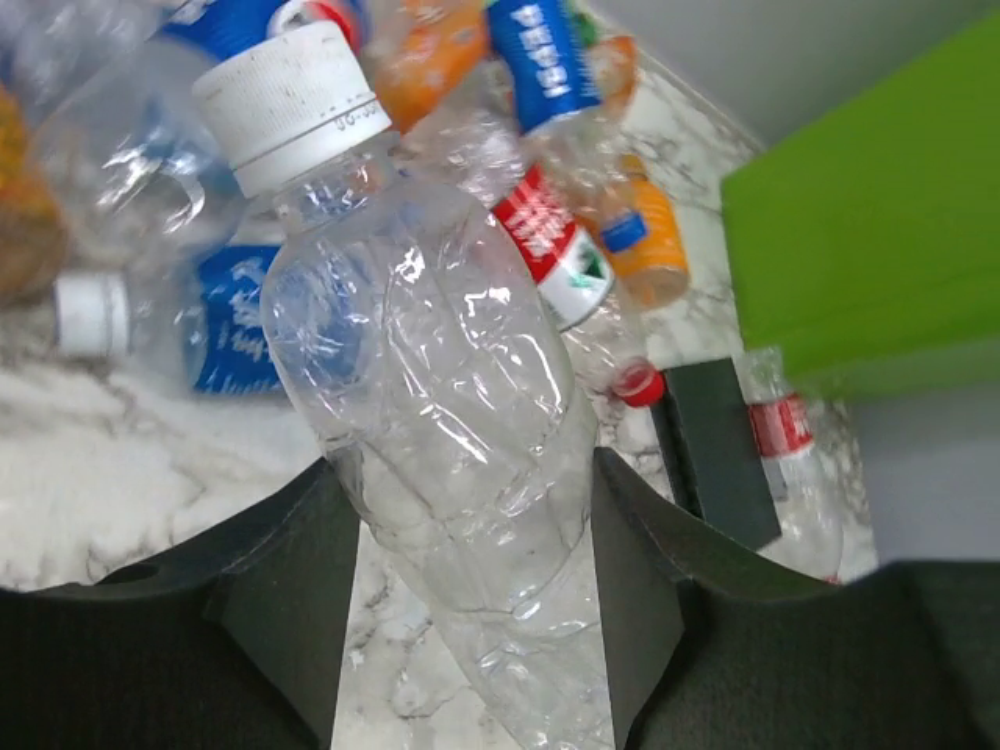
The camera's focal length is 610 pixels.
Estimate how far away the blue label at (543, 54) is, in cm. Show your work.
Real size ≈ 4.7 cm
Edges: (509, 67), (578, 42)
Apparent size = √((578 - 509)² + (67 - 42)²) = 73 px
Depth = focal length × real size / apparent size = 610 × 4.7 / 73 = 39.3 cm
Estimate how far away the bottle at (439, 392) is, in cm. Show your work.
Real size ≈ 5.7 cm
Edges: (324, 448), (557, 336)
Apparent size = √((557 - 324)² + (448 - 336)²) = 259 px
Depth = focal length × real size / apparent size = 610 × 5.7 / 259 = 13.4 cm
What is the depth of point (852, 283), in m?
0.52
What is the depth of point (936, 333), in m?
0.47
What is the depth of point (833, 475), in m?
0.65
